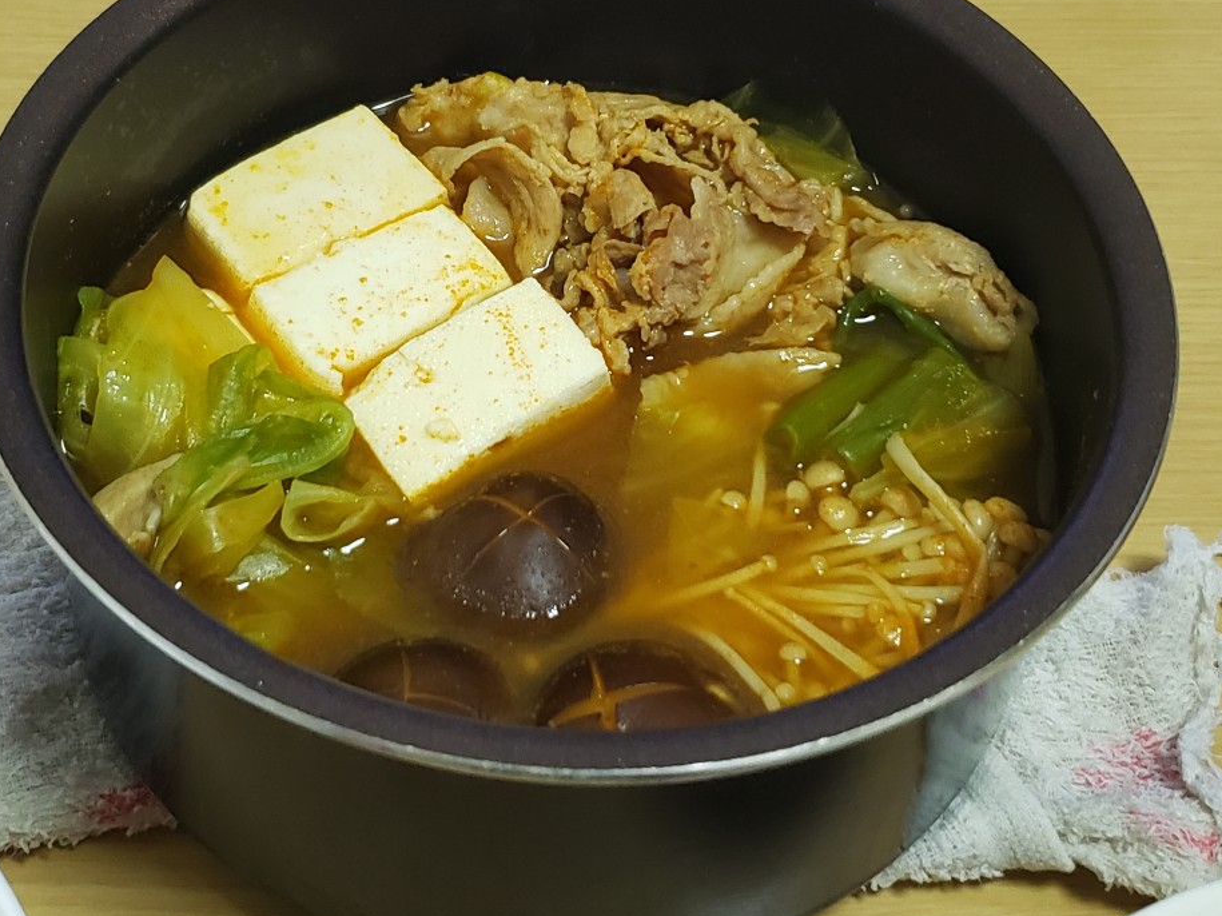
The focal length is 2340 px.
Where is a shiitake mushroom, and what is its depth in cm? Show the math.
Position in the image: (633, 691)
Endpoints: (544, 693), (727, 688)
Apparent span = √((727 - 544)² + (693 - 688)²) = 183 px
Real span ≈ 2.8 cm
Distance = focal length × real span / apparent span = 2340 × 2.8 / 183 = 35.8 cm
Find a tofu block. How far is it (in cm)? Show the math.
Position in the image: (371, 295)
Endpoints: (265, 343), (482, 245)
Apparent span = √((482 - 265)² + (343 - 245)²) = 238 px
Real span ≈ 4.3 cm
Distance = focal length × real span / apparent span = 2340 × 4.3 / 238 = 42.3 cm
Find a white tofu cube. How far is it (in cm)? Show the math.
Position in the image: (474, 386)
Endpoints: (366, 446), (577, 330)
Apparent span = √((577 - 366)² + (446 - 330)²) = 241 px
Real span ≈ 4.1 cm
Distance = focal length × real span / apparent span = 2340 × 4.1 / 241 = 39.8 cm
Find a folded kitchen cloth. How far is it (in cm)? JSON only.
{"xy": [1018, 807], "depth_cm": 36.7}
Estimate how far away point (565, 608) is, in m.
0.380
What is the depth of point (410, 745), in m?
0.300
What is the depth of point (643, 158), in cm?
42.9
